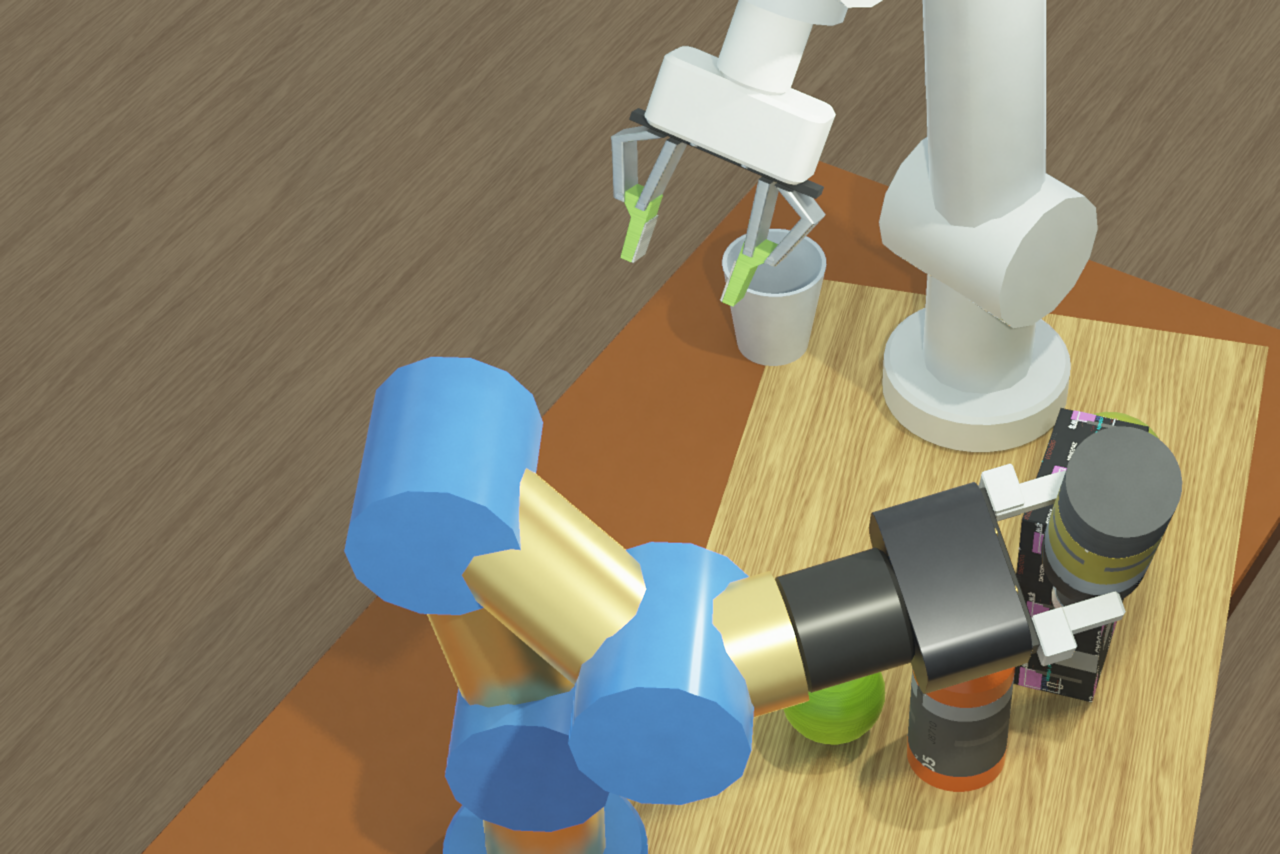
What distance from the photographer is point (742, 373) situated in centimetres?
228.2

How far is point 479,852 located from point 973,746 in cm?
32.1

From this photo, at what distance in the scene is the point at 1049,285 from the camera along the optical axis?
214.1cm

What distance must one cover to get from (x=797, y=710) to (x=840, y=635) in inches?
13.41

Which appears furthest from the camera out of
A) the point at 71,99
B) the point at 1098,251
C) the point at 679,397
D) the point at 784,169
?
the point at 71,99

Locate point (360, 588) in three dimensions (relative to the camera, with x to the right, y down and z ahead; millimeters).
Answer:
(-308, 178, 3397)

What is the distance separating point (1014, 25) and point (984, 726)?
0.448 m

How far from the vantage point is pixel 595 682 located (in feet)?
5.367

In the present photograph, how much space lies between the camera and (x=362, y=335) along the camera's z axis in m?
3.698

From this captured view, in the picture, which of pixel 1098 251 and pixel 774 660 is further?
pixel 1098 251

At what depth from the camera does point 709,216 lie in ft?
12.624

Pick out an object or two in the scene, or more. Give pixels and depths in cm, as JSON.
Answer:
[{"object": "bottle", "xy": [1109, 515], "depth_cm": 158.4}]

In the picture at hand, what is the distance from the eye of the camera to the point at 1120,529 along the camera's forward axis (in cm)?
158.2

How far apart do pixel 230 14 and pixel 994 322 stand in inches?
87.27

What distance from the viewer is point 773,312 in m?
2.238

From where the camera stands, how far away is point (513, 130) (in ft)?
13.053

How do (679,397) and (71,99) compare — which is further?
(71,99)

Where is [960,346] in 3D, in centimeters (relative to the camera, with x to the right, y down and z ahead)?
(22.7, -5.7, 218.4)
